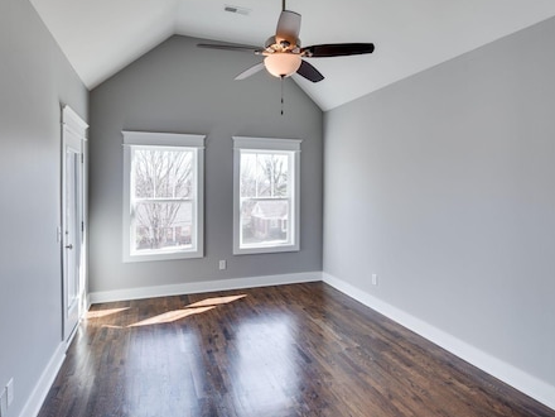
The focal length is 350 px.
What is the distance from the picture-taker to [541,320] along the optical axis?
268 centimetres

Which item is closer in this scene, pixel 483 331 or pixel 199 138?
pixel 483 331

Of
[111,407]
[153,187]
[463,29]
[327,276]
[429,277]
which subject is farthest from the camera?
[327,276]

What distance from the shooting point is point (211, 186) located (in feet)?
15.4

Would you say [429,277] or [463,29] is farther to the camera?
[429,277]

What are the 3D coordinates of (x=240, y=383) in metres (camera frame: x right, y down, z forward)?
(-0.30, 1.32, 2.70)

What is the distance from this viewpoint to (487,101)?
9.73 ft

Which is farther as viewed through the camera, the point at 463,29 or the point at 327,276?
the point at 327,276

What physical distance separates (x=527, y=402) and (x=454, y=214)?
58.0 inches

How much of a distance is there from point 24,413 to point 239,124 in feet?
12.4

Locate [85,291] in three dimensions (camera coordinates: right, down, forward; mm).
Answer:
(-2270, 962, 3966)

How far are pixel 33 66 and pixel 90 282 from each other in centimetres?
285

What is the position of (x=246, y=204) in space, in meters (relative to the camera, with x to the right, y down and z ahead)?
(-0.47, -0.07, 4.99)

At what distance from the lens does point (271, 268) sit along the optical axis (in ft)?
16.8

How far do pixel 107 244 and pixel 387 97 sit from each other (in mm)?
3795

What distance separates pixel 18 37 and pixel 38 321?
6.05ft

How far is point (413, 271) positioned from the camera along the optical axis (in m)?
3.83

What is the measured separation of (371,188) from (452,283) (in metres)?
1.44

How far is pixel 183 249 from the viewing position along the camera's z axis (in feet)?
15.2

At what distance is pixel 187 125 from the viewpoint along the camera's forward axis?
4476mm

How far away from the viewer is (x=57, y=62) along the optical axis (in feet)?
8.61

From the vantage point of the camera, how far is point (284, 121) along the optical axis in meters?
5.05

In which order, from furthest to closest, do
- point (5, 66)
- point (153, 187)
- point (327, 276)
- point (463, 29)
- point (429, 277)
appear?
point (327, 276)
point (153, 187)
point (429, 277)
point (463, 29)
point (5, 66)
